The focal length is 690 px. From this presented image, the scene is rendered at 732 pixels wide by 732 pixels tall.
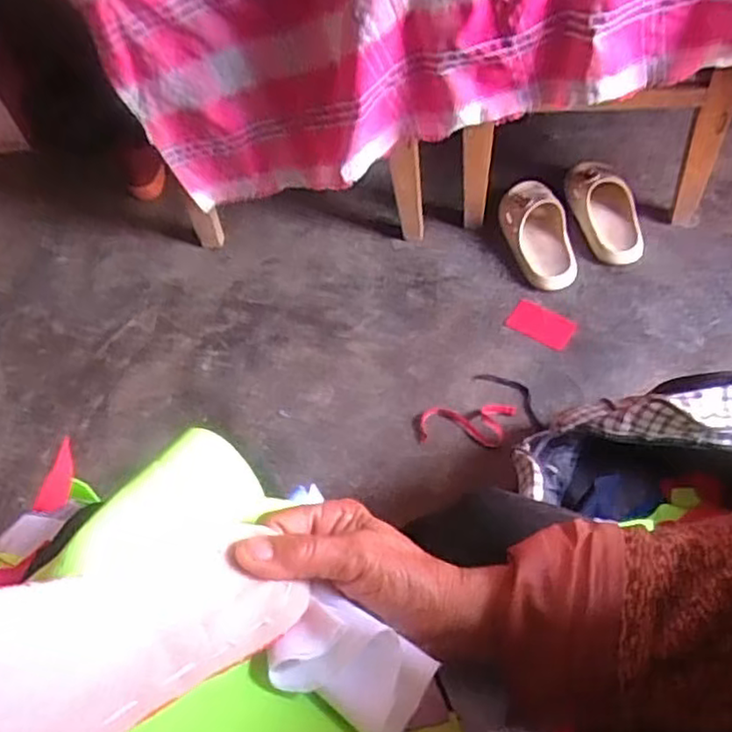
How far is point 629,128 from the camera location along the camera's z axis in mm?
1264

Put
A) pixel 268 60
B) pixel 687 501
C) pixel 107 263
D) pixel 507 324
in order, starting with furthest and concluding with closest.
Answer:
pixel 107 263 → pixel 507 324 → pixel 268 60 → pixel 687 501

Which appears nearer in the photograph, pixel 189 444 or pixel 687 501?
pixel 189 444

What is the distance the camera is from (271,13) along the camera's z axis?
92.6 cm

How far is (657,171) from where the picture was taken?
1239mm

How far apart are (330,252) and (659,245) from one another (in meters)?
0.537

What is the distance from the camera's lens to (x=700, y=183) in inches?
42.44

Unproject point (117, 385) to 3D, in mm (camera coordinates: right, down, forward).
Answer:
(-370, 39, 1098)

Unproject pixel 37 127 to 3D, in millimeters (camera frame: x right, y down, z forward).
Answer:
(-583, -413, 1405)

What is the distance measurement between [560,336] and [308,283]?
1.372 ft

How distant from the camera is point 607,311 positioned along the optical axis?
106.6cm

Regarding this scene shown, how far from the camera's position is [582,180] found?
45.97 inches

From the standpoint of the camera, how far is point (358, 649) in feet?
0.972

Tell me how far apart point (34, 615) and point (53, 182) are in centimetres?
138.1

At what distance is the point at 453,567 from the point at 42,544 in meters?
0.208

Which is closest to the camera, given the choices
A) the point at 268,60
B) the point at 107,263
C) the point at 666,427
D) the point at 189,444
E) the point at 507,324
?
the point at 189,444

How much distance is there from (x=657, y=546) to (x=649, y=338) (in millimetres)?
752

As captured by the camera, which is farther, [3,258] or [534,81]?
[3,258]

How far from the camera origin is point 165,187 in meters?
1.258

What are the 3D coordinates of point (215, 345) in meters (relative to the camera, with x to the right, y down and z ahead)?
(-0.228, -0.021, 1.125)

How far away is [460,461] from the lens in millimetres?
946

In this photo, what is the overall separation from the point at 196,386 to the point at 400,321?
325 mm

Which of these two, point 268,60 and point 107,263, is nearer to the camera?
point 268,60
